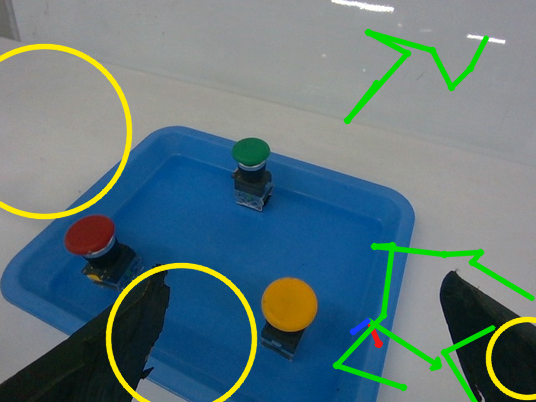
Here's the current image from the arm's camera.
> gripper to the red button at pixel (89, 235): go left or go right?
Left.
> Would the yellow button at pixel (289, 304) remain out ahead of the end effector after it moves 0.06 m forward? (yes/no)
Yes.
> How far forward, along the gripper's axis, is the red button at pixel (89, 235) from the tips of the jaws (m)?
Approximately 0.142 m.
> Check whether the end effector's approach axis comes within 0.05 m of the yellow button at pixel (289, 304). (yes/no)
No.
